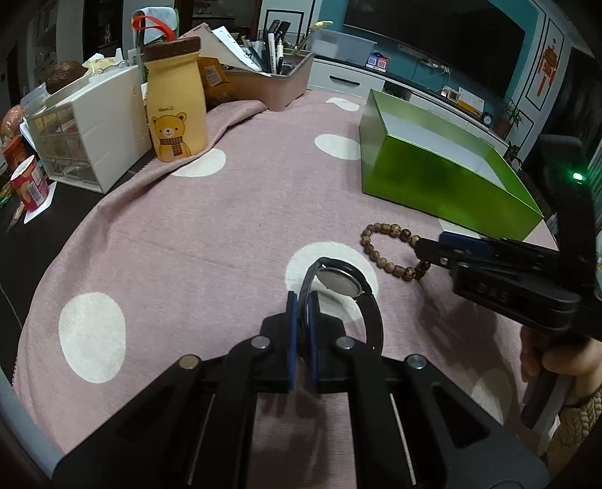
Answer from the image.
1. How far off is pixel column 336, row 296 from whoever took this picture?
Approximately 16.1 centimetres.
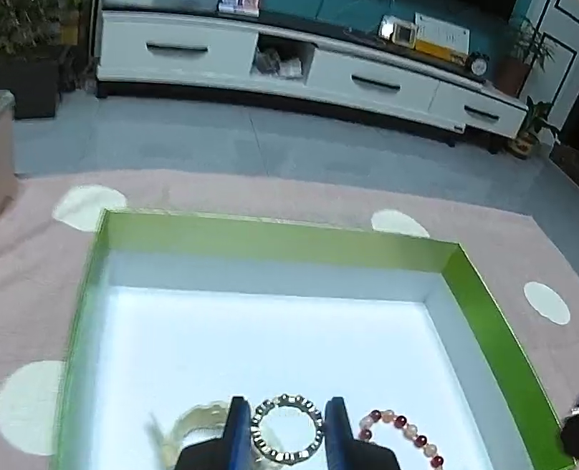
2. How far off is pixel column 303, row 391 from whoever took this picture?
Approximately 28.3 centimetres.
